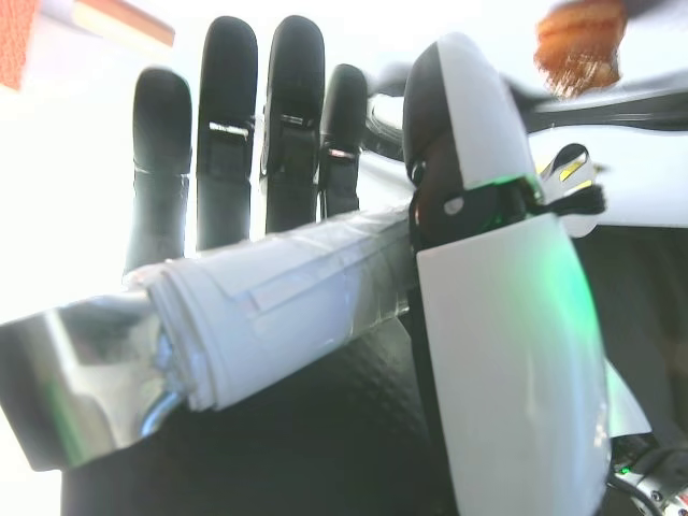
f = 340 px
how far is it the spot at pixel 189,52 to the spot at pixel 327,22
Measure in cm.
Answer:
About 12.3cm.
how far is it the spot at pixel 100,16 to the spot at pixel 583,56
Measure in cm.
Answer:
About 28.8cm.
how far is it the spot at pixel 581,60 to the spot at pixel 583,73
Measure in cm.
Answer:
About 0.7cm.
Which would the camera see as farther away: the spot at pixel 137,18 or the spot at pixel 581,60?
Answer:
The spot at pixel 137,18, by depth.
